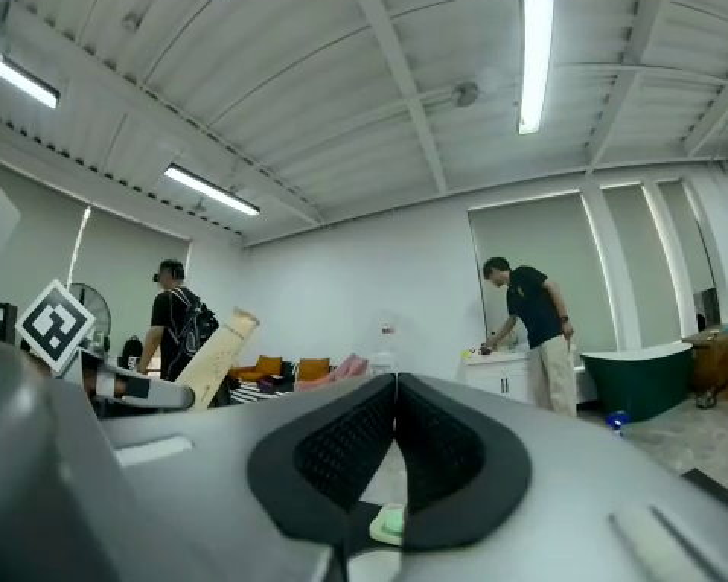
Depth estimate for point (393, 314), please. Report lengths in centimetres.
243 cm
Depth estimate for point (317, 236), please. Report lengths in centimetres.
335 cm
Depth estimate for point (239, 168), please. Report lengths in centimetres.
204 cm
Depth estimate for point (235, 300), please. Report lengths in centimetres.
386 cm
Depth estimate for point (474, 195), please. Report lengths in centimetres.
239 cm
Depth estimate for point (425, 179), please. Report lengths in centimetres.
241 cm
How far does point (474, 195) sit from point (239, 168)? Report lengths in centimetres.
262 cm
